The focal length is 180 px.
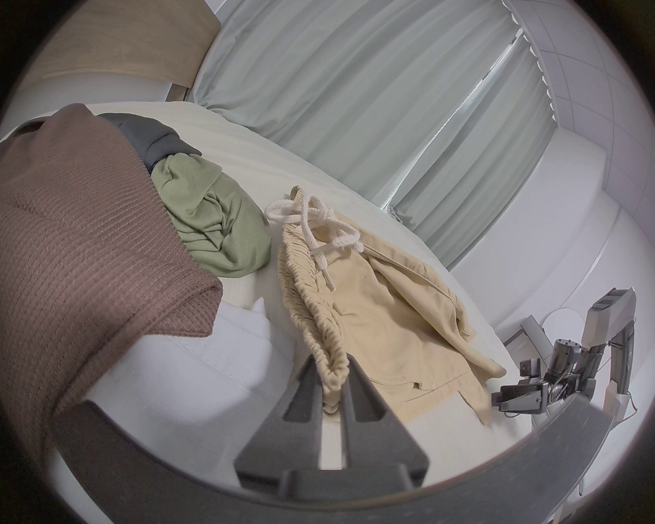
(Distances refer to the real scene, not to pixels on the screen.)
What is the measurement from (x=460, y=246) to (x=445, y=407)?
80.82 inches

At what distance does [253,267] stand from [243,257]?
1.4cm

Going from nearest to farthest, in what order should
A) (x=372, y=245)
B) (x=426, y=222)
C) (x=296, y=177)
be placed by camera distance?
(x=372, y=245), (x=296, y=177), (x=426, y=222)

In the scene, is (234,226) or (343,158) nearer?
(234,226)

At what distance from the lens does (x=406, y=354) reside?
0.144m

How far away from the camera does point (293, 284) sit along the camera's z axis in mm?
102

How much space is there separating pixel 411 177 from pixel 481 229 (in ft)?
3.910

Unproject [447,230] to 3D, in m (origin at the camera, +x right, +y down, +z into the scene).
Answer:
(1.169, -0.313, 1.499)

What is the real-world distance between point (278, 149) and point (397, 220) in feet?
3.435

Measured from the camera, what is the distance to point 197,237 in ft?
0.344

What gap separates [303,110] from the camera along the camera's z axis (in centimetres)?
79.1

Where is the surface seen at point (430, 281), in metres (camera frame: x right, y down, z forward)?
(0.117, 0.022, 0.182)

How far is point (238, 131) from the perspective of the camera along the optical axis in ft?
1.772

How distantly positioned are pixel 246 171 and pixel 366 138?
0.967m

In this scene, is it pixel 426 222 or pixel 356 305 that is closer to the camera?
pixel 356 305

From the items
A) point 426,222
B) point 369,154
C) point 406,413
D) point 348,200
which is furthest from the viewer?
point 426,222

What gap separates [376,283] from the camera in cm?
17.1

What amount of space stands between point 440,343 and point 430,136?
1348mm

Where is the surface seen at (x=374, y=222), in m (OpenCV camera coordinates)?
(0.164, -0.140, 0.600)

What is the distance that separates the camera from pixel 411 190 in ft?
4.034

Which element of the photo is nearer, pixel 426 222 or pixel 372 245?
pixel 372 245

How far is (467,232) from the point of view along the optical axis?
61.01 inches

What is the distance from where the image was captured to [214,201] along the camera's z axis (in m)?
0.114
